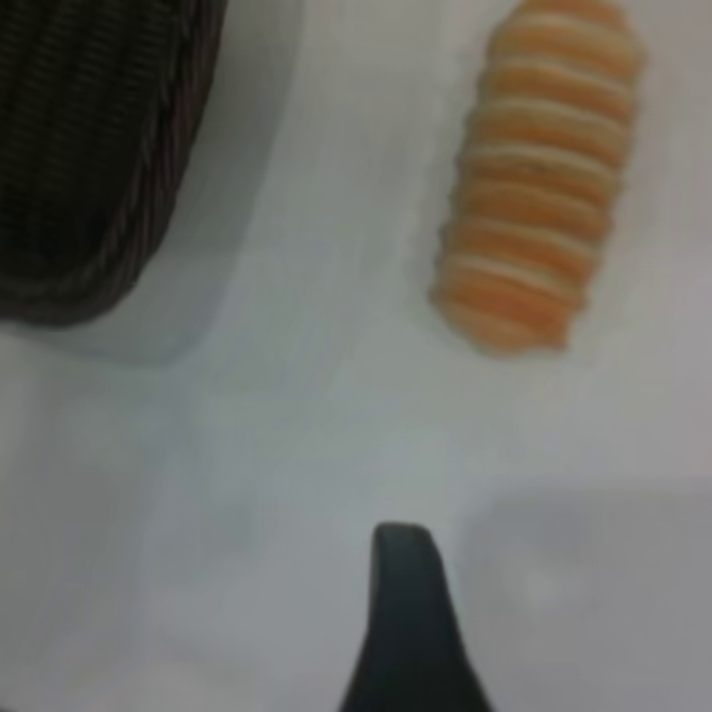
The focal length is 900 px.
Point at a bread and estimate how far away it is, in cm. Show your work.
Position in the image: (537, 171)
Opposite edges: (459, 153), (619, 192)
Span in pixels = sqrt((619 - 459)^2 + (192 - 153)^2) = 165 px
Actual span ≈ 6.3 cm
Depth = focal length * actual span / span in pixels = 900 * 6.3 / 165 = 34.4 cm
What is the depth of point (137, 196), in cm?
31.6
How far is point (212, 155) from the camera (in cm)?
41.8
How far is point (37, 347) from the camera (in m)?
0.418
